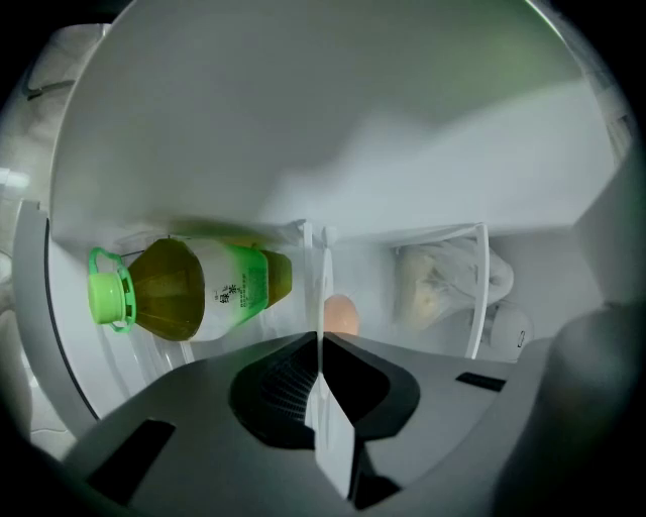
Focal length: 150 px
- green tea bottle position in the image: column 191, row 288
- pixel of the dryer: not found
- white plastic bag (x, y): column 443, row 284
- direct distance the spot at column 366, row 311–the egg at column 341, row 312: 0.311 metres
